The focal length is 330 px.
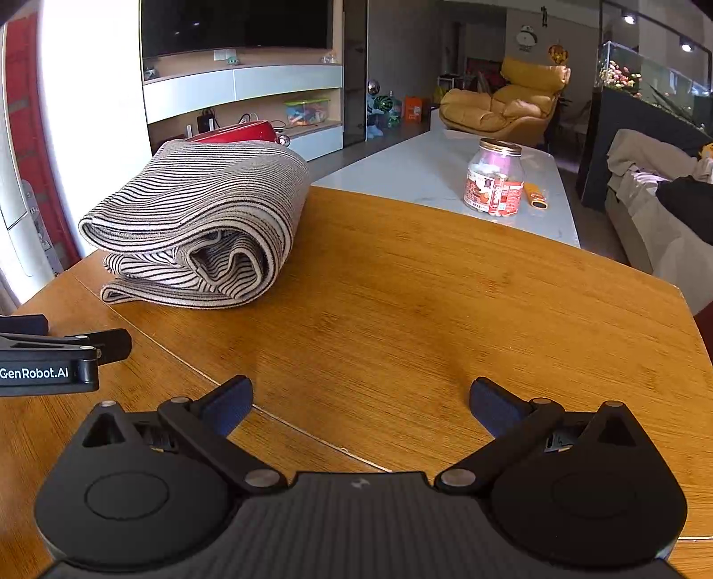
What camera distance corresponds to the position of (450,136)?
4.279ft

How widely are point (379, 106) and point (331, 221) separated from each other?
3.194 metres

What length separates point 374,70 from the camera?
2.978 m

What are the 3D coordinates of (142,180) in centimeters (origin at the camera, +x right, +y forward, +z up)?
(-17.7, 21.6, 10.0)

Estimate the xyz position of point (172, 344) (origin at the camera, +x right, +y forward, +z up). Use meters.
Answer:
(-0.115, 0.181, -0.026)

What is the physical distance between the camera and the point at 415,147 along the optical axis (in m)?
1.080

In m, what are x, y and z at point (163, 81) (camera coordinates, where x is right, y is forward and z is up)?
(-0.930, 1.106, 1.048)

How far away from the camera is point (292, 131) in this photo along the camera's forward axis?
2.165m

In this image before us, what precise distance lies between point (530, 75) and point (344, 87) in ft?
5.010

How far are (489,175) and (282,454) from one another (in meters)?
0.614

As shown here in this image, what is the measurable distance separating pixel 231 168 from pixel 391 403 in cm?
20.9

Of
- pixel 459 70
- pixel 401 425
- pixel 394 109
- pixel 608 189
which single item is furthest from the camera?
pixel 459 70

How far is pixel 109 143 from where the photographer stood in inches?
40.22

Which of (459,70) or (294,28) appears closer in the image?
(294,28)

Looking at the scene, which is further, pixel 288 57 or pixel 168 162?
pixel 288 57

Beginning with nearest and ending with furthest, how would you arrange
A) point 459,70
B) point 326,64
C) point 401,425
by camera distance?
point 401,425 → point 326,64 → point 459,70

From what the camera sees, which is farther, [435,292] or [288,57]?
[288,57]

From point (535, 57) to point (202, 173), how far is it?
20.212 ft

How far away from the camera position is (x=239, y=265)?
0.192 m

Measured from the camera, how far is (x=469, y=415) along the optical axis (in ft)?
0.486

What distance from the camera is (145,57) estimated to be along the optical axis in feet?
3.329

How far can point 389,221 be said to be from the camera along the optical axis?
1.016ft

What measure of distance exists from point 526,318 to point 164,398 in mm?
225
